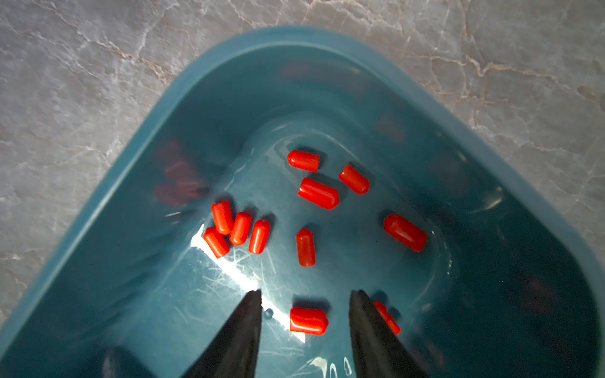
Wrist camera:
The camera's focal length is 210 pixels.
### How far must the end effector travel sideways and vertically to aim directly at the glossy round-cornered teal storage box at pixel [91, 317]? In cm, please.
10.8 cm left, 1.6 cm down

